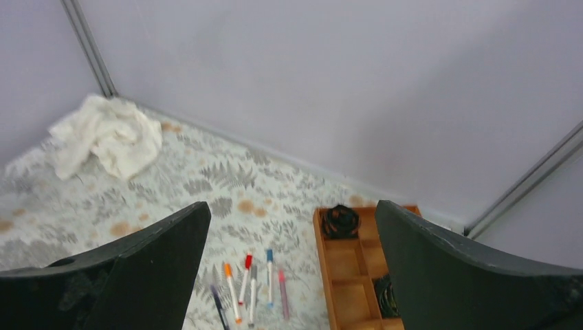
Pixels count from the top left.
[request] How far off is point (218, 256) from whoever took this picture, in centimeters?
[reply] 65.4
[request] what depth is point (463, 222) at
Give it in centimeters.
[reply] 79.4
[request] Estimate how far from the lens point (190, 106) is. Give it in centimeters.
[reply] 89.0
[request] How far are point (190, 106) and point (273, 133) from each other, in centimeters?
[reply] 27.7
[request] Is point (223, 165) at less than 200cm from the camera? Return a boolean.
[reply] True
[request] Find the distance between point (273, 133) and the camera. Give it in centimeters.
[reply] 83.3
